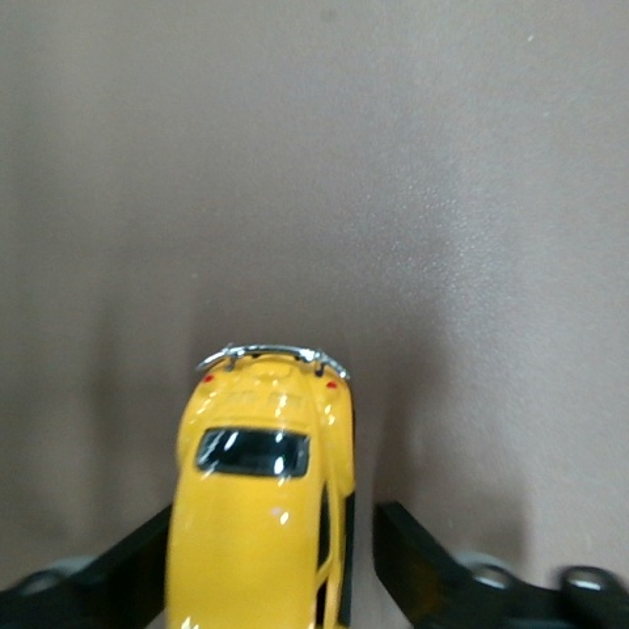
Please say distance from gripper finger tip until the yellow beetle car at <264, 513>.
A: 144 millimetres
B: 96 millimetres
C: 215 millimetres
D: 64 millimetres
D: 64 millimetres
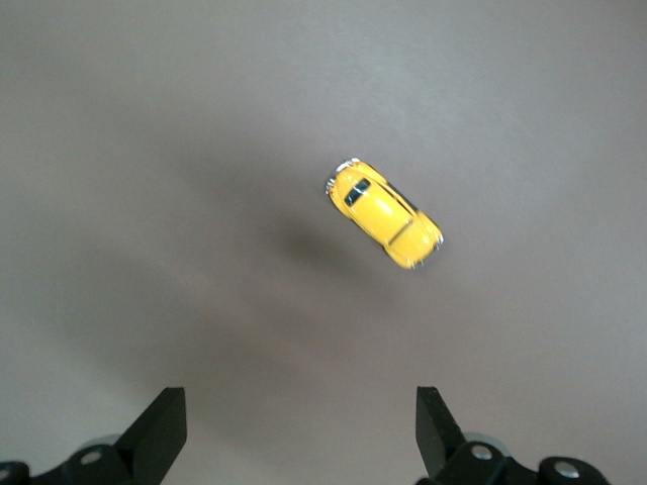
Please say distance from gripper finger tip until the car.
A: 184 millimetres
B: 347 millimetres
C: 98 millimetres
A: 184 millimetres
